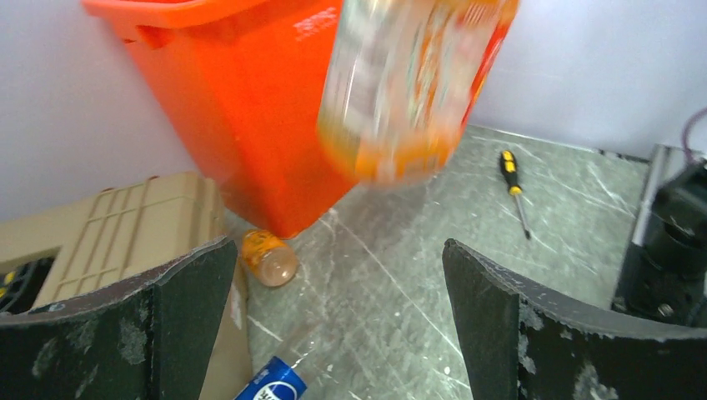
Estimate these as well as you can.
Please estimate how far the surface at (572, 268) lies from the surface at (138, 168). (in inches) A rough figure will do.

28 inches

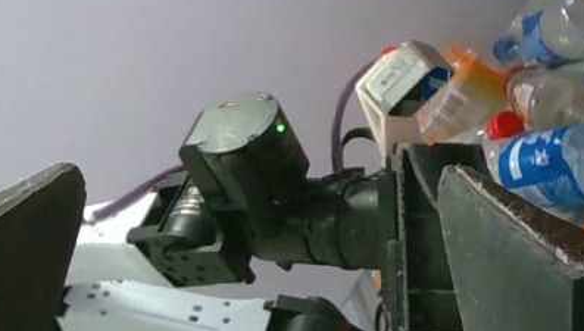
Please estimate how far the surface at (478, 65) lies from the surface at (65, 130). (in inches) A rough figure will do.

21 inches

